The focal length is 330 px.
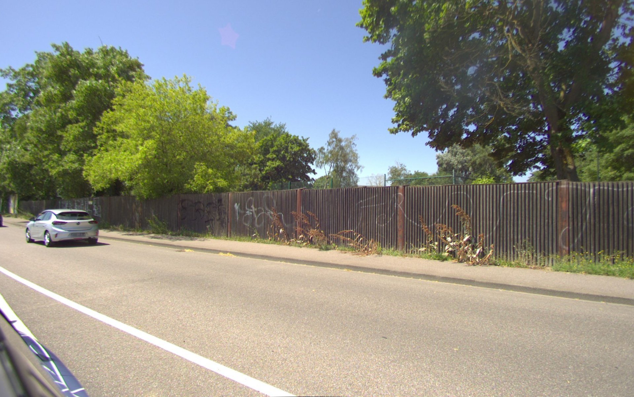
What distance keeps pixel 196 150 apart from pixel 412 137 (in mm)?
10997

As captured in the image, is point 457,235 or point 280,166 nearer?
point 457,235

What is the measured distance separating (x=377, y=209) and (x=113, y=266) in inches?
302

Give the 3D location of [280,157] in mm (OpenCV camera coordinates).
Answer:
(-6115, -7547, 63946)

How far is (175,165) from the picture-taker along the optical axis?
17405 millimetres

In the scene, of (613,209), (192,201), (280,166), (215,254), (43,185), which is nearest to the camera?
(613,209)

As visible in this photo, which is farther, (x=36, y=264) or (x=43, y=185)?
(x=43, y=185)

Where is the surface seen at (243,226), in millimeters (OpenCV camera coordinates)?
(-2981, 1212, 14234)

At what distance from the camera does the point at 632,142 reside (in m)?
33.0

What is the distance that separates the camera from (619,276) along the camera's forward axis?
6.90 m

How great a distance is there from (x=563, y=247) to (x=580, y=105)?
9.17 m

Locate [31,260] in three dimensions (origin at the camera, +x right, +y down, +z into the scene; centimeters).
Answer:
(-804, 176, 945)

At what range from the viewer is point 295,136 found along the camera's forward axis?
66.8 meters

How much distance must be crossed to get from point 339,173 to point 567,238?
235ft

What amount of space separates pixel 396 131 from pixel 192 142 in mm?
10623

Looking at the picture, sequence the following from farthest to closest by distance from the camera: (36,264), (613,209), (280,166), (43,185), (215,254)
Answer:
(280,166) → (43,185) → (215,254) → (36,264) → (613,209)

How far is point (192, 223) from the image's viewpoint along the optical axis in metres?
16.5

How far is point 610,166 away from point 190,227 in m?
43.1

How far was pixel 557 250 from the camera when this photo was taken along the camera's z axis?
309 inches

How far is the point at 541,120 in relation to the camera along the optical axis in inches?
653

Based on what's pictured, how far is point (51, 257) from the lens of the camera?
33.0 ft

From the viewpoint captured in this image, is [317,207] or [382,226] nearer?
[382,226]

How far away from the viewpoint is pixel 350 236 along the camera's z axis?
36.5 ft
